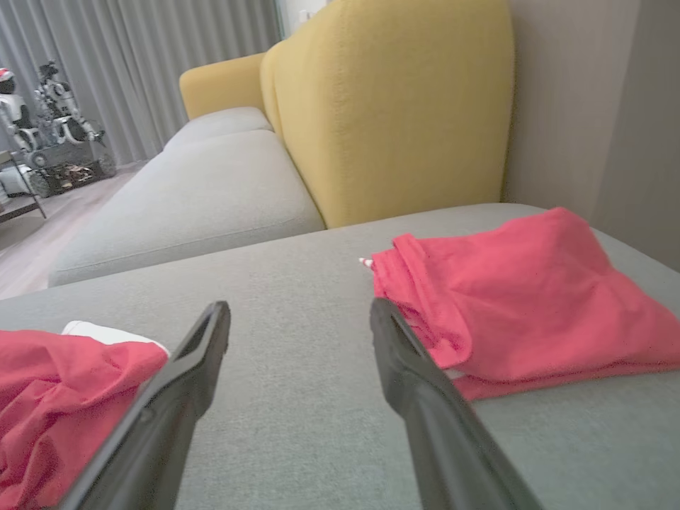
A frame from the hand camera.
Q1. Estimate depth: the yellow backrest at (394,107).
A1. approx. 21.9 inches

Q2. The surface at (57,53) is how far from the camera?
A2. approx. 115.9 inches

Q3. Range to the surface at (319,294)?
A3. approx. 13.7 inches

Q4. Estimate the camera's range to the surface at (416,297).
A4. approx. 10.2 inches

